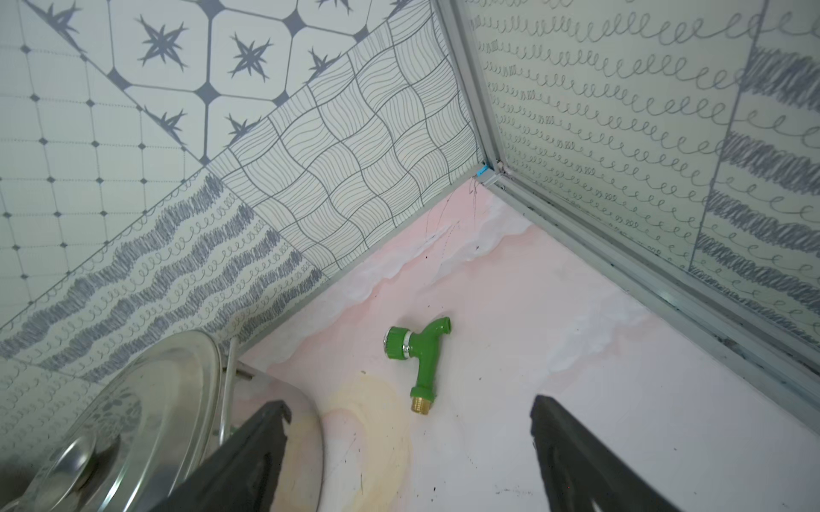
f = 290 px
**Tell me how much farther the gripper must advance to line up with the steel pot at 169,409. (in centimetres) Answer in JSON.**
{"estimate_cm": 11.1}

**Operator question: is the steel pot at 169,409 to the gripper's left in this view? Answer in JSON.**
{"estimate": true}

